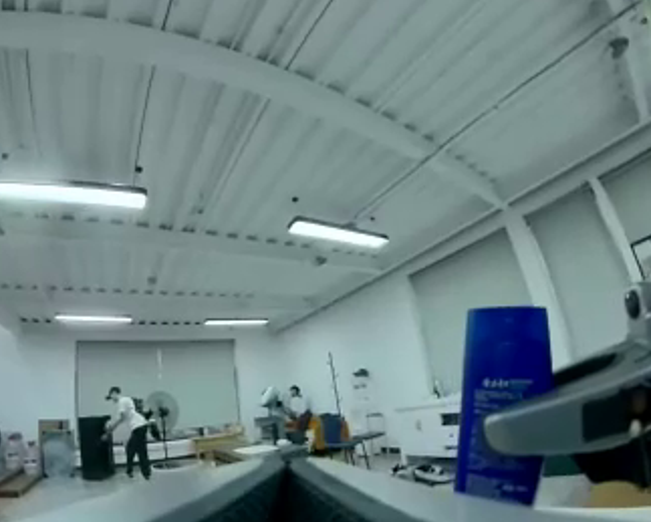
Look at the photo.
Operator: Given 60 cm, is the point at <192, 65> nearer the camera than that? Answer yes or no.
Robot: no
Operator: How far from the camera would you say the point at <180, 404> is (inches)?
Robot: 192.0 in
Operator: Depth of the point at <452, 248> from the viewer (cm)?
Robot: 399.6 cm
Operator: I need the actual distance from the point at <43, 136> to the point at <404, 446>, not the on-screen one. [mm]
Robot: 4735 mm
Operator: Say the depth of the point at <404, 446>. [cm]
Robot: 337.4 cm
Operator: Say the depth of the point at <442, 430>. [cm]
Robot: 305.9 cm
